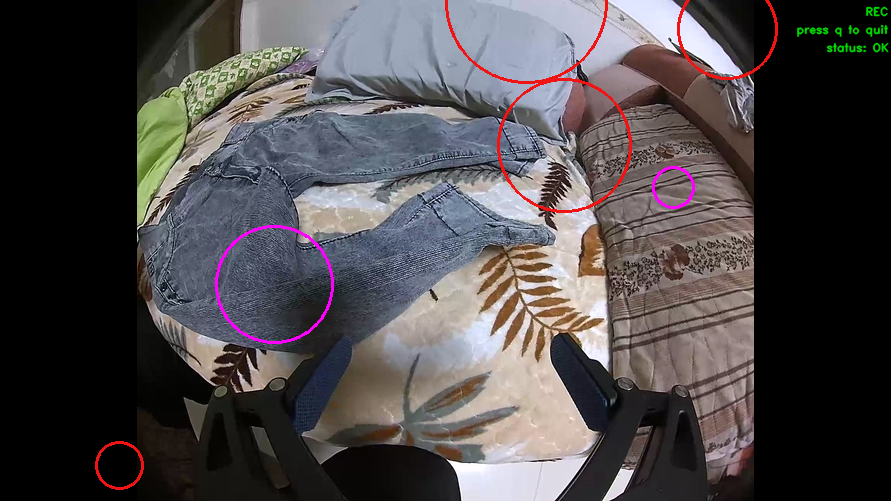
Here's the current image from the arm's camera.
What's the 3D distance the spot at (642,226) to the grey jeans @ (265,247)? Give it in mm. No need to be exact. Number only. 468
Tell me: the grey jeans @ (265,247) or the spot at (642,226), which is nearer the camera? grey jeans @ (265,247)
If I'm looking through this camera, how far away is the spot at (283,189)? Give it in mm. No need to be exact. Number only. 166
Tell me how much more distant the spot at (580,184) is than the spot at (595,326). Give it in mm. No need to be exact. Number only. 164
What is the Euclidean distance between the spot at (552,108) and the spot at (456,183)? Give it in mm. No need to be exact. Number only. 339
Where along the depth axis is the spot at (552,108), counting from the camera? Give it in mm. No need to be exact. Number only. 417
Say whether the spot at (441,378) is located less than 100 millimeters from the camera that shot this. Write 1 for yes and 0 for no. 0
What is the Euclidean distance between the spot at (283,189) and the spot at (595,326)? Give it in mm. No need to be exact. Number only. 361
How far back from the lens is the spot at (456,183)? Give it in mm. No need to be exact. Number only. 328
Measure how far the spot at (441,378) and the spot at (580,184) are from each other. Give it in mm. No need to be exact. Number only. 431
